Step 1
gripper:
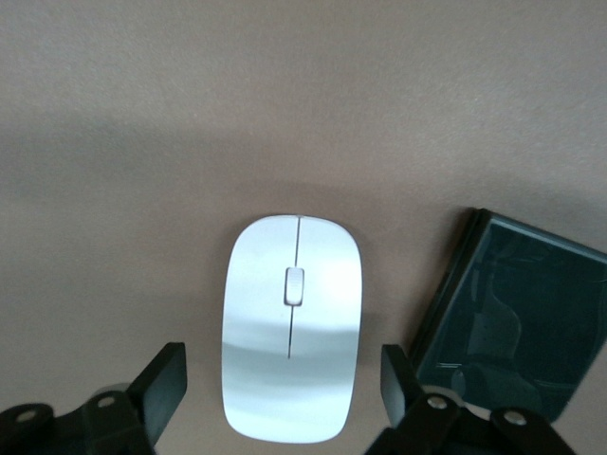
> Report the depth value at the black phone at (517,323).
approximately 15.6 centimeters
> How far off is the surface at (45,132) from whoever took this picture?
approximately 15.2 centimeters
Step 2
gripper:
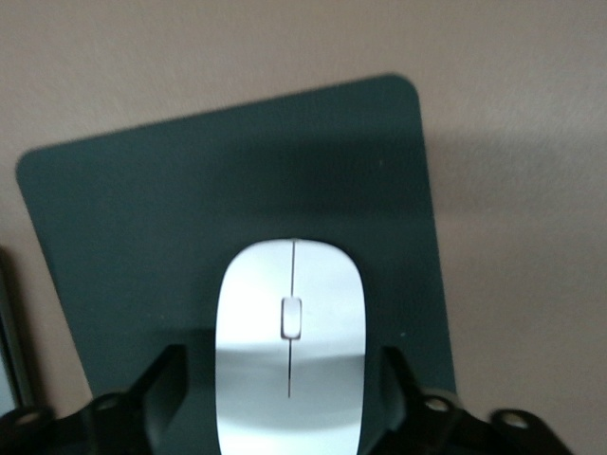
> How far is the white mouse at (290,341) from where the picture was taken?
approximately 13.4 centimeters
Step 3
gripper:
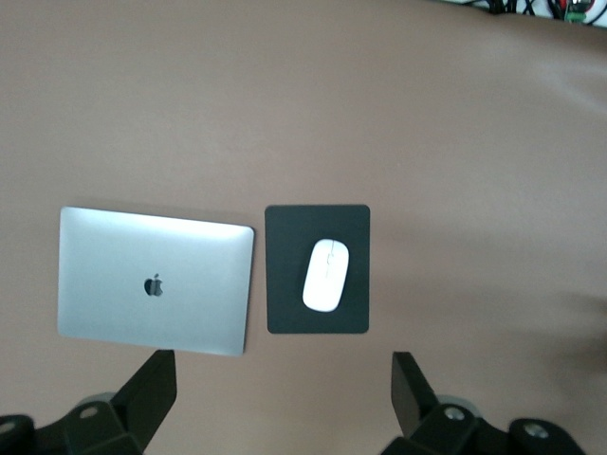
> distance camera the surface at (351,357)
approximately 60.0 centimeters
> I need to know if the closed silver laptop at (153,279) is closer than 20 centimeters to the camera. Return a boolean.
false
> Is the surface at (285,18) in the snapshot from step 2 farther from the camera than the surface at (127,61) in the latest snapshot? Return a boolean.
false
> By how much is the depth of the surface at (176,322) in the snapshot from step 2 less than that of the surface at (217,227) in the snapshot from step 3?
41.2 centimeters
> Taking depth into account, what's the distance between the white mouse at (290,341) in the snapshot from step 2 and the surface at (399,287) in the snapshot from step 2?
approximately 5.2 centimeters
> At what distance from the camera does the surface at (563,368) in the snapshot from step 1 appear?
approximately 16.0 centimeters
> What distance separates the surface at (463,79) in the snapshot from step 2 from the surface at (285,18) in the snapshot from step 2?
approximately 7.1 centimeters
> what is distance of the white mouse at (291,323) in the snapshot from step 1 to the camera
approximately 14.7 centimeters
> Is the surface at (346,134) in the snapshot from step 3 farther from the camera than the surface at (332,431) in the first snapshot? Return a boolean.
true
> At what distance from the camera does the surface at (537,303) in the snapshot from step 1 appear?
approximately 15.3 centimeters
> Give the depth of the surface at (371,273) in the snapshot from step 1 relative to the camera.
approximately 16.3 centimeters
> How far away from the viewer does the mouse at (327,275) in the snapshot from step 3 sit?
approximately 55.7 centimeters
